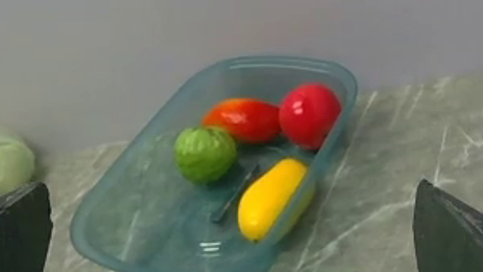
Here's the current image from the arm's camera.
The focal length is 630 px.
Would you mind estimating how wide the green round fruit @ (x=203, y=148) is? I'd say 7 centimetres.
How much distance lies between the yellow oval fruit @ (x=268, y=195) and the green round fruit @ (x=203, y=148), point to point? 12 centimetres or so.
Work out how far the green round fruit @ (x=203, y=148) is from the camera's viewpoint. Estimated at 76 centimetres.
